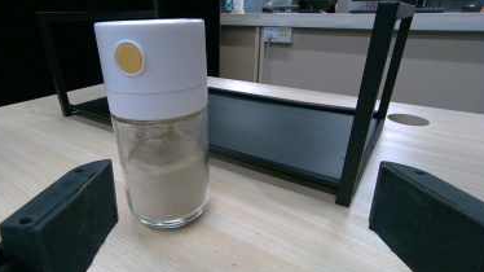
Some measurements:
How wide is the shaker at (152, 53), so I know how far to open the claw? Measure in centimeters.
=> 5.7 cm or so.
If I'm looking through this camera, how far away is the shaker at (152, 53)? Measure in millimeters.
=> 140 mm.
